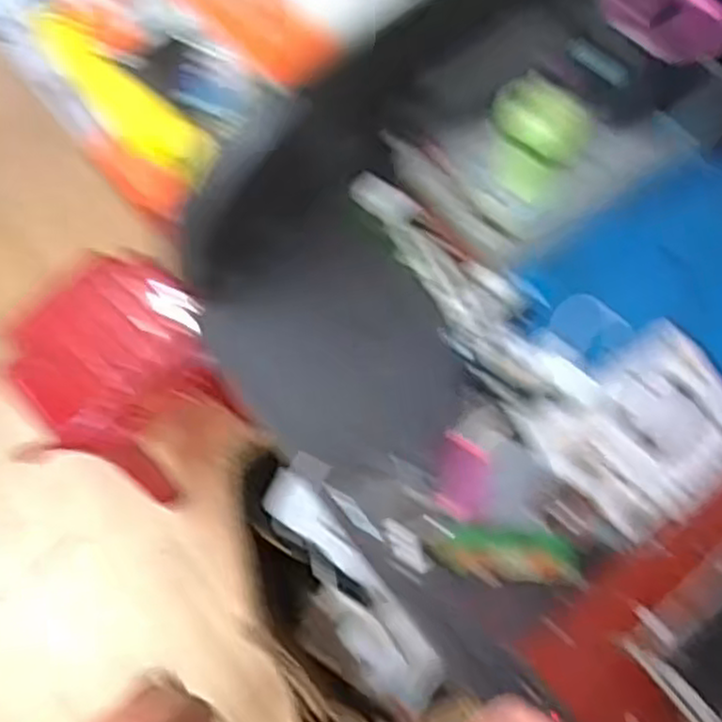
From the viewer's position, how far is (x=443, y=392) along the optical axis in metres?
0.701

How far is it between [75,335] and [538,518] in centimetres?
85.4

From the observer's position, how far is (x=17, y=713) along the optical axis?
51.97 inches

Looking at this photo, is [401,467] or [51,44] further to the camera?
[51,44]

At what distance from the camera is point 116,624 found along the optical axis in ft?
4.486

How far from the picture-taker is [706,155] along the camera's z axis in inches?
24.98

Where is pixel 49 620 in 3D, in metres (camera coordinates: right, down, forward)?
(-0.561, 0.468, 1.353)

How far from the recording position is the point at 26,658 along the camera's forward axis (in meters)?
1.338

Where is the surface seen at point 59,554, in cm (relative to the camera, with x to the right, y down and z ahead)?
(-54.7, 35.1, 136.6)

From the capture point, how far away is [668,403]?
0.610 meters

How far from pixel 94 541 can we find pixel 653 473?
3.564ft

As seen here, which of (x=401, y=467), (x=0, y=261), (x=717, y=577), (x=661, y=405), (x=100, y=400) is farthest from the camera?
(x=0, y=261)

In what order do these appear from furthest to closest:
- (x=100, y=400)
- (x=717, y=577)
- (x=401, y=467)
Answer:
(x=100, y=400), (x=401, y=467), (x=717, y=577)

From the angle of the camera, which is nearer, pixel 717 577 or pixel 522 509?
pixel 717 577

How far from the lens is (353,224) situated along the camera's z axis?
0.720 metres

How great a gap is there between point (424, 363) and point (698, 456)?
248mm

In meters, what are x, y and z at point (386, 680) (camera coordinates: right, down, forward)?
(0.040, 0.495, 1.167)

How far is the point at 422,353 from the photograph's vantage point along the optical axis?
0.713m

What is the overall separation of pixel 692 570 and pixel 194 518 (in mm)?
1015

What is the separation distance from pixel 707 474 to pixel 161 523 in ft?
3.385

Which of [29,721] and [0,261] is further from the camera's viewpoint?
[0,261]

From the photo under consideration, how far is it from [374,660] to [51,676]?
0.606m

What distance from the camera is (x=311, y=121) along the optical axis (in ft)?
2.291
